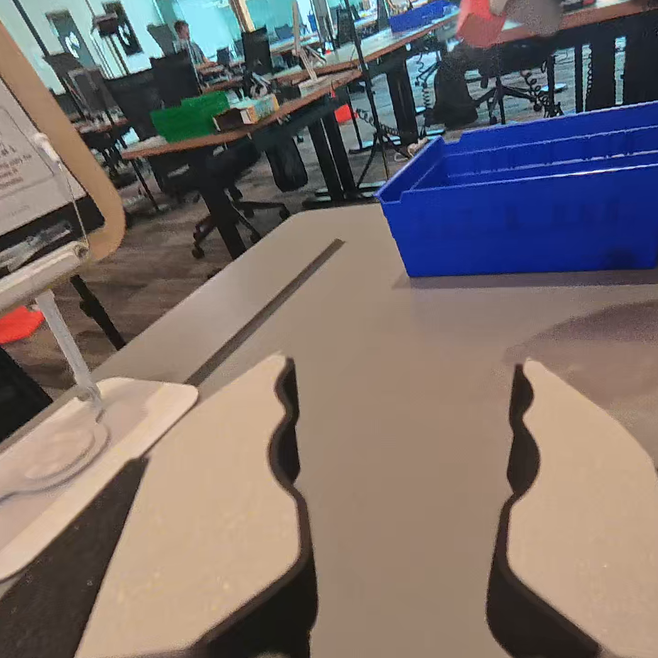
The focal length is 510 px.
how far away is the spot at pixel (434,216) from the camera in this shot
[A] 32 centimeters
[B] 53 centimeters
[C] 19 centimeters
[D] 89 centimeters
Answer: [B] 53 centimeters
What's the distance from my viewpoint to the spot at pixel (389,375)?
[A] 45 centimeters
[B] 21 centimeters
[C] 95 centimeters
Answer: [A] 45 centimeters
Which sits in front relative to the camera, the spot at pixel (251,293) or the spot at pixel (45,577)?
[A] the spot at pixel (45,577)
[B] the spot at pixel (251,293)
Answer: [A] the spot at pixel (45,577)
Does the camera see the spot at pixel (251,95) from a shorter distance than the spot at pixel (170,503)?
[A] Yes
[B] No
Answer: [B] No
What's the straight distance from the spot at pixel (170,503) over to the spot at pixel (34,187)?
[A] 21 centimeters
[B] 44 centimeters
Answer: [B] 44 centimeters
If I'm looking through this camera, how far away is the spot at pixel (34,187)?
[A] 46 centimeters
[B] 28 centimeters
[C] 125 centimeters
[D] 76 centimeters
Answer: [A] 46 centimeters
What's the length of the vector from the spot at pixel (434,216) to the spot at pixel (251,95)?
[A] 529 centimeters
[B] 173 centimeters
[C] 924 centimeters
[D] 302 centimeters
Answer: [D] 302 centimeters
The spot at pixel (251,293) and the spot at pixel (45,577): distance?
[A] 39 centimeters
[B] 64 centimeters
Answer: [B] 64 centimeters
